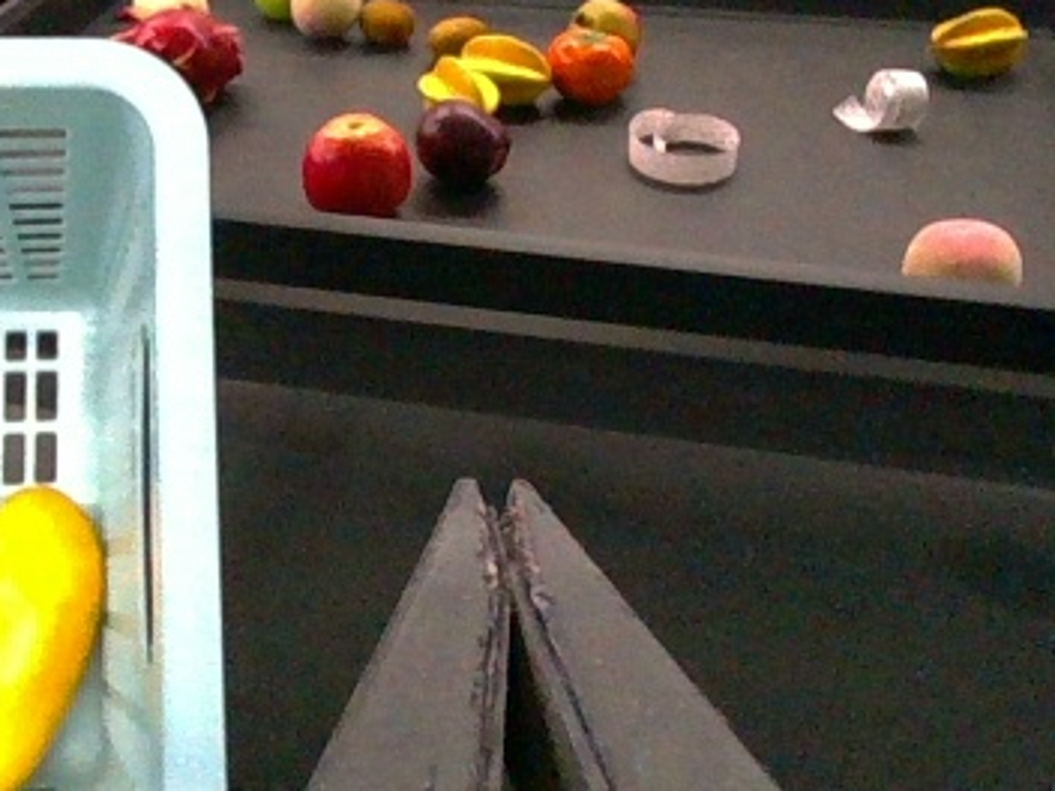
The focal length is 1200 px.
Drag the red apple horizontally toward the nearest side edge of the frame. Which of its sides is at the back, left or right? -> Right.
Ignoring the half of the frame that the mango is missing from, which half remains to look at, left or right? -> Left.
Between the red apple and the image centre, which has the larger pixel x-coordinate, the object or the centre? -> The centre.
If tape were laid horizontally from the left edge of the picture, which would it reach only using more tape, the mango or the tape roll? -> The tape roll.
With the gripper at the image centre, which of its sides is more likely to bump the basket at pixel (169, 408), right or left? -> Left.
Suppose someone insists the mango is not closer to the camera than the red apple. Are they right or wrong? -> Wrong.
